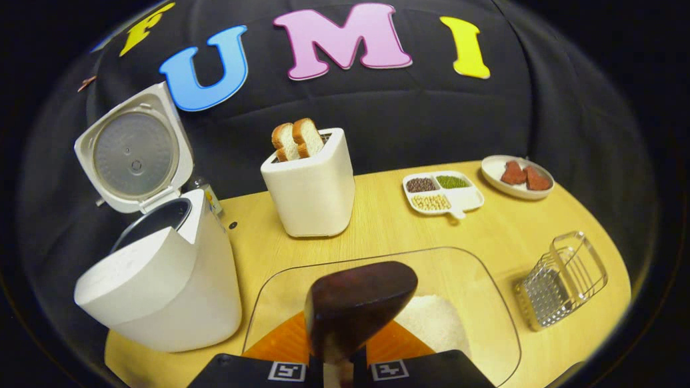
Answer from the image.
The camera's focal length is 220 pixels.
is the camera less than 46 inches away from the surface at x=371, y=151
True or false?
True.
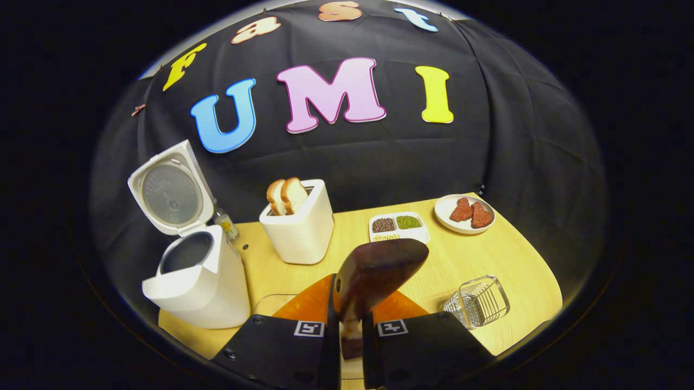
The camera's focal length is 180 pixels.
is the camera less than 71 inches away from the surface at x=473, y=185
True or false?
True.
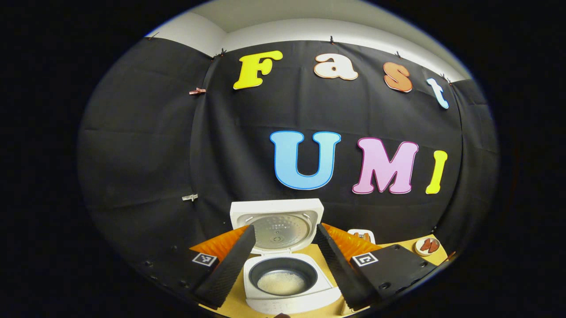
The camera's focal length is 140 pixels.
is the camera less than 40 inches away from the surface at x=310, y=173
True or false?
True.
